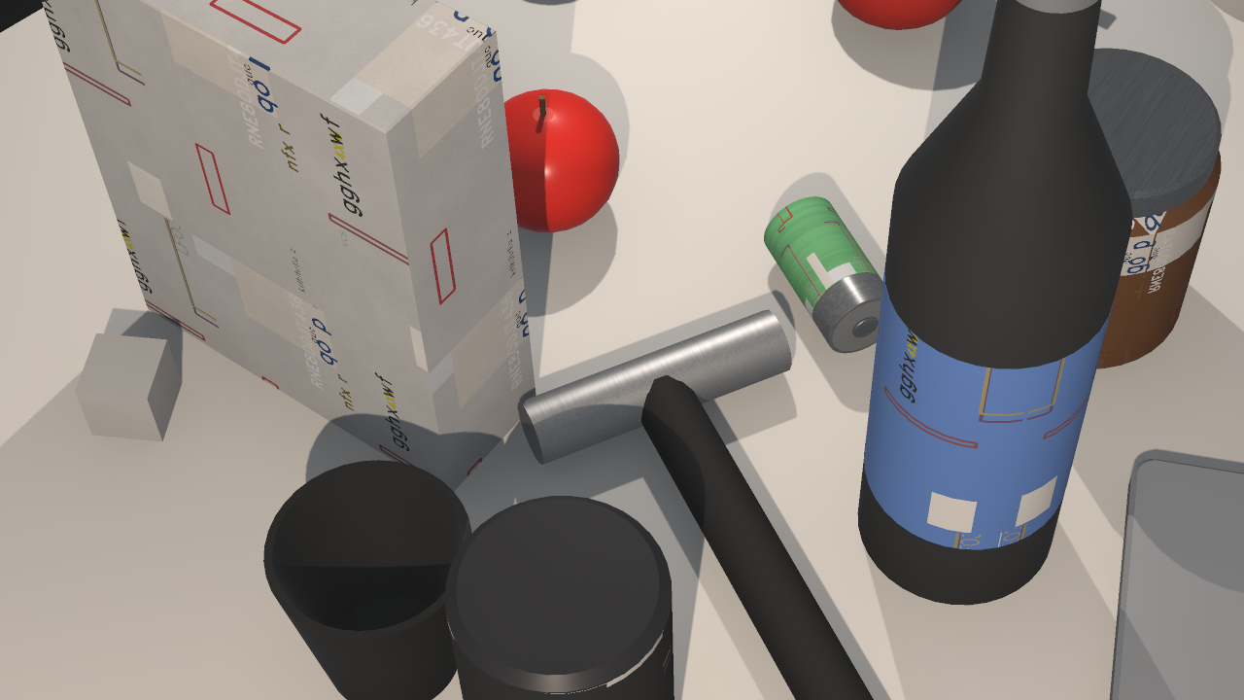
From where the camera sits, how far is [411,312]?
0.726 metres

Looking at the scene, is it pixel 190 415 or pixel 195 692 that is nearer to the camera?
pixel 195 692

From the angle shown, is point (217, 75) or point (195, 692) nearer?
point (217, 75)

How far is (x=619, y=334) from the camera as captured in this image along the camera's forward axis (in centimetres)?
86.4

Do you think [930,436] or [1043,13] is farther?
[930,436]

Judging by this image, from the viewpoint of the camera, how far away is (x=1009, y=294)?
63.2 cm

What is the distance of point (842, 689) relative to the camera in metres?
0.731

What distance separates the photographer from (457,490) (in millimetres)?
819

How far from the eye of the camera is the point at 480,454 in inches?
32.36

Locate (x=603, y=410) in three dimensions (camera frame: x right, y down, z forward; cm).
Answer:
(-0.8, 2.4, 81.2)

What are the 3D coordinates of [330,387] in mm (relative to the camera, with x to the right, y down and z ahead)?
(-116, 15, 816)

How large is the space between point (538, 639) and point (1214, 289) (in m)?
0.372

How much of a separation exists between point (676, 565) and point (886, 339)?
0.149 metres

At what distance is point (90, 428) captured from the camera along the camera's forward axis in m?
0.837

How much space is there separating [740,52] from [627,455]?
0.768ft

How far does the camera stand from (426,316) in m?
0.730
